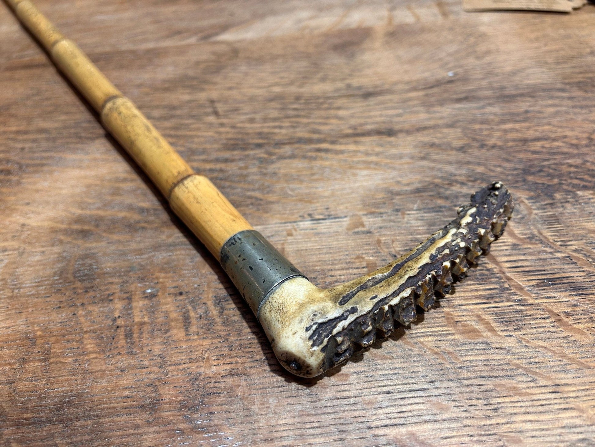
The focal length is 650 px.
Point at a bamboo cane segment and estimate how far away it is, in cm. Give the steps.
Pixel: (145, 144)
Edge pixels: (108, 101), (177, 182)
Apparent span = sqrt((177 - 108)^2 + (182 - 101)^2) = 106 px
Actual span ≈ 4.5 cm
Depth = focal length * actual span / apparent span = 650 * 4.5 / 106 = 27.6 cm
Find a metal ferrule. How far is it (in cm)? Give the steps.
Pixel: (255, 266)
Edge pixels: (232, 236), (273, 290)
Apparent span = sqrt((273 - 232)^2 + (290 - 236)^2) = 68 px
Actual span ≈ 2.4 cm
Depth = focal length * actual span / apparent span = 650 * 2.4 / 68 = 22.9 cm
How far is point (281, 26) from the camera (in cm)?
36.3
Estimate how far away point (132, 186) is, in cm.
28.5
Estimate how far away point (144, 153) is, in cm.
26.9
